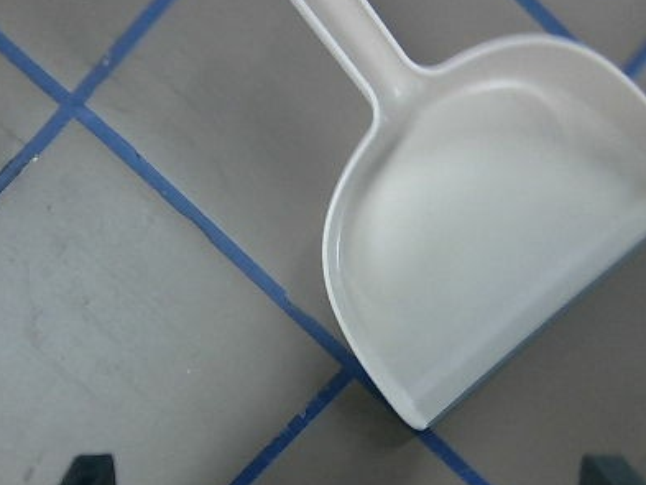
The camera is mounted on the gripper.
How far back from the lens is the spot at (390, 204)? Maybe 47 cm.
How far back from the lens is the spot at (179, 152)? Maybe 47 cm.
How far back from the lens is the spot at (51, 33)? Maybe 47 cm.
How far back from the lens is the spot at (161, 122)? Maybe 47 cm.
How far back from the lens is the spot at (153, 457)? Maybe 46 cm.
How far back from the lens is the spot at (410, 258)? Maybe 47 cm.
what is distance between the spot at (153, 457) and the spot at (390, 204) Best guess: 22 cm.
